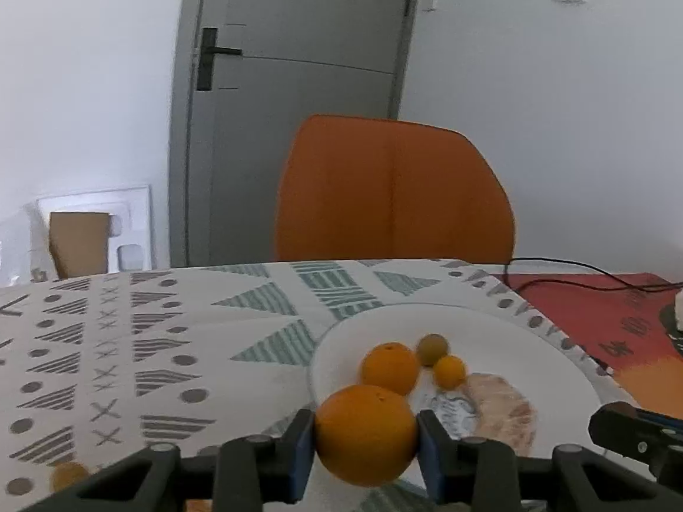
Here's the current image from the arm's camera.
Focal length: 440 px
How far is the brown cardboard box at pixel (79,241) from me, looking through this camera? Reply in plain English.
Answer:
The range from the camera to the brown cardboard box at pixel (79,241) is 1311 mm.
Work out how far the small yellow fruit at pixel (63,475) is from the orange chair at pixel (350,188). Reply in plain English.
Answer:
Between the small yellow fruit at pixel (63,475) and the orange chair at pixel (350,188), the distance is 635 mm.
